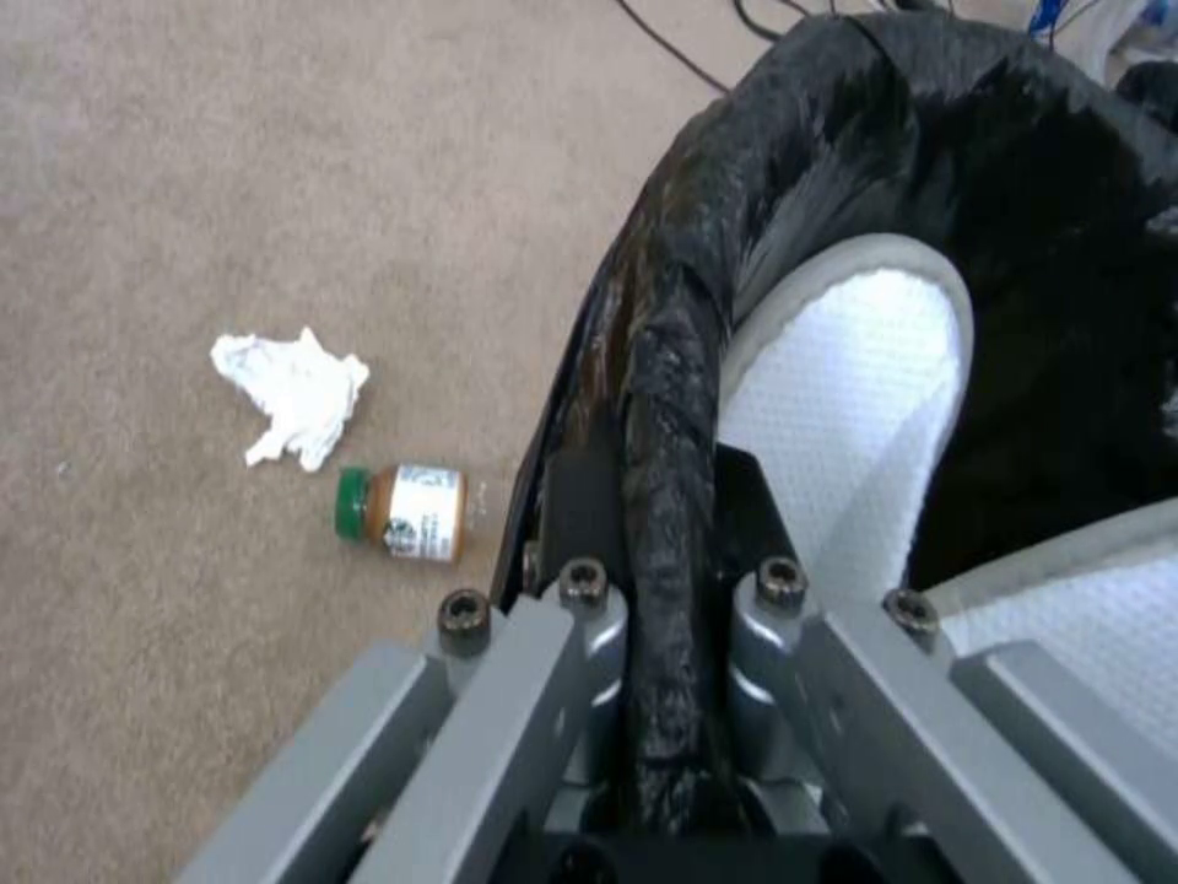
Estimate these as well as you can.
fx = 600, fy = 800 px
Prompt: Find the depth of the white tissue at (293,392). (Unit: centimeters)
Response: 47.7 cm

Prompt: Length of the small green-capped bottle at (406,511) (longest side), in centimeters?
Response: 9.1 cm

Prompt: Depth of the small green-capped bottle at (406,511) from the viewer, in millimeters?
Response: 432 mm

